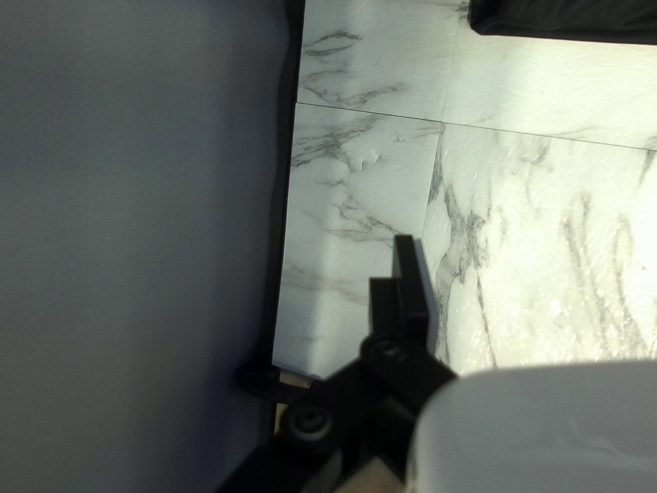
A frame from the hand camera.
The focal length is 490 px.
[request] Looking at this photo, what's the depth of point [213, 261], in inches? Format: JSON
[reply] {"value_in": 20}
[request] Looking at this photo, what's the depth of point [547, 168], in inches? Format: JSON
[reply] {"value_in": 17}
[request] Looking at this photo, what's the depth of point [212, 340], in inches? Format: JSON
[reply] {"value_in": 21}
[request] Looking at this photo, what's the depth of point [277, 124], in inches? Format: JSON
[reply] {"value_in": 21}
